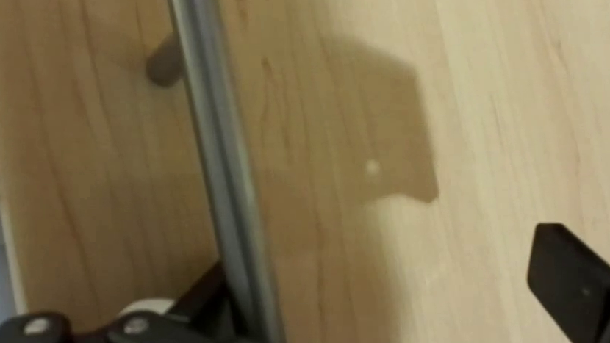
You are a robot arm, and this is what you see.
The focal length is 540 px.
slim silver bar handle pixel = (221,136)
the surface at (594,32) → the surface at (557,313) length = 234 mm.
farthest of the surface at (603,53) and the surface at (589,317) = The surface at (603,53).
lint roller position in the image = Not found.
